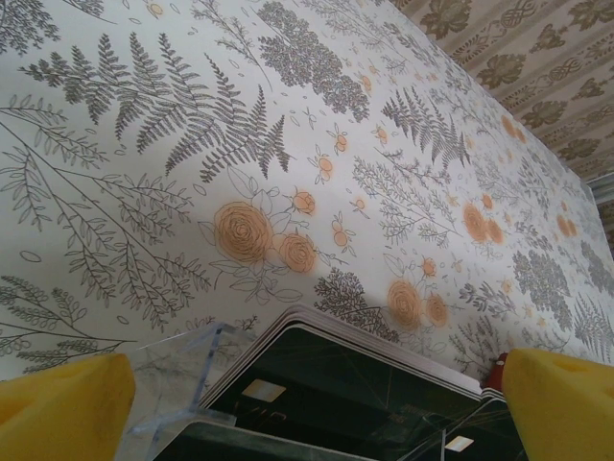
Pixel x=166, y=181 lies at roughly 211 mm from the camera.
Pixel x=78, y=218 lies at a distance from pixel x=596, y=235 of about 820 mm.
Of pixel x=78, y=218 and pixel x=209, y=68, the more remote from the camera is pixel x=209, y=68.
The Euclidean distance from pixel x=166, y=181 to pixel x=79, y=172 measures 43 mm.
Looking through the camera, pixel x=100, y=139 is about 195 mm away.
